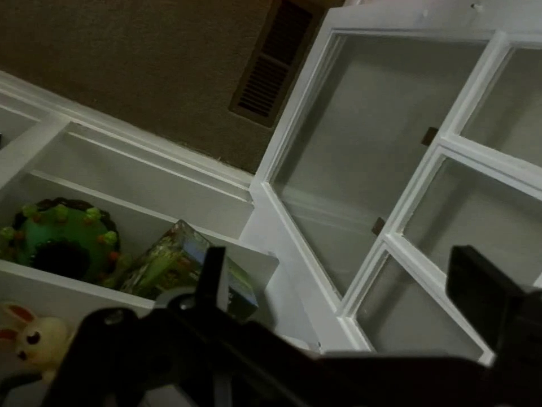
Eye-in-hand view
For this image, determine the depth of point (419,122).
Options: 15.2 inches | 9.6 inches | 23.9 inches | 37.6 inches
23.9 inches
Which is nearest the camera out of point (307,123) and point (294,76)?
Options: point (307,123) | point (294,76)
point (307,123)
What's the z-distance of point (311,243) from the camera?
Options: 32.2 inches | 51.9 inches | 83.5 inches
32.2 inches
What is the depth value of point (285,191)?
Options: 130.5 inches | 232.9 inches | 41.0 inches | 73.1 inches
41.0 inches
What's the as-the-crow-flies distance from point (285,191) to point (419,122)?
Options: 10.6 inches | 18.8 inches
18.8 inches
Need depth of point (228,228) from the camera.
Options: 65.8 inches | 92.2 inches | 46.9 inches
46.9 inches
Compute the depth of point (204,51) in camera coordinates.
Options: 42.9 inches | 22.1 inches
42.9 inches
